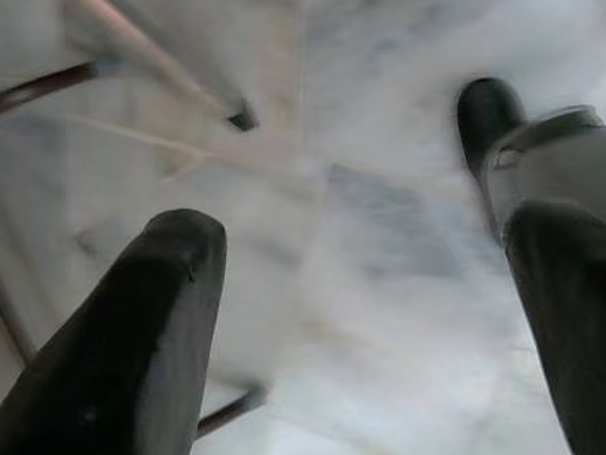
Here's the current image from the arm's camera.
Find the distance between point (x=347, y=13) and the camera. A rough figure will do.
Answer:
around 0.59m
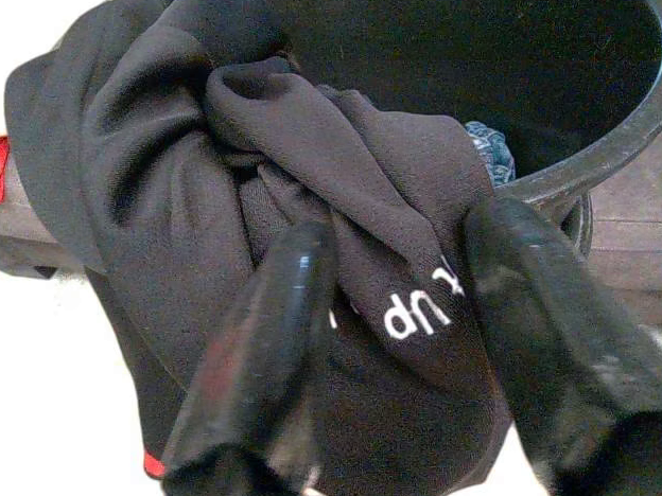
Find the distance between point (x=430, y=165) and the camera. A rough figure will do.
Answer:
around 0.11m
